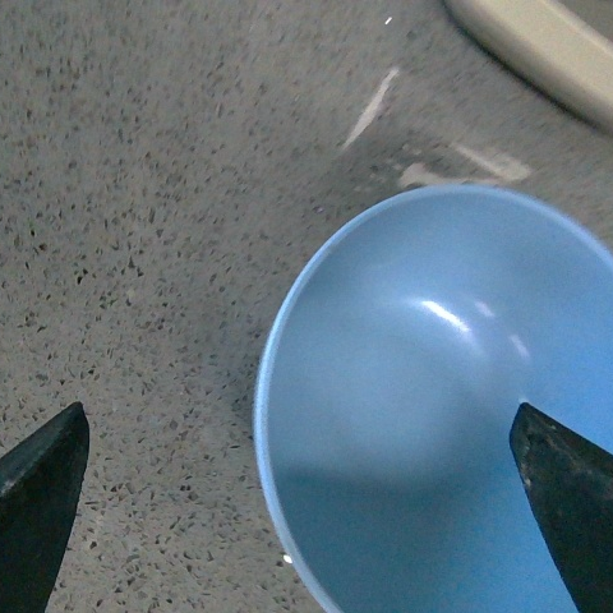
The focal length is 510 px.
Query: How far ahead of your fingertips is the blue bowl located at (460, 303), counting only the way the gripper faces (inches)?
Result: 3.9 in
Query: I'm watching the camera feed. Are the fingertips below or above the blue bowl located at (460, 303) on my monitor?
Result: Below
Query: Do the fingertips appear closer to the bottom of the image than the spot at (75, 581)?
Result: No
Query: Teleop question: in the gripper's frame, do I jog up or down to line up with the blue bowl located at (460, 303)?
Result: Down
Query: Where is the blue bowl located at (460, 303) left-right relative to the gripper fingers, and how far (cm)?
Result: Right 7.6 cm
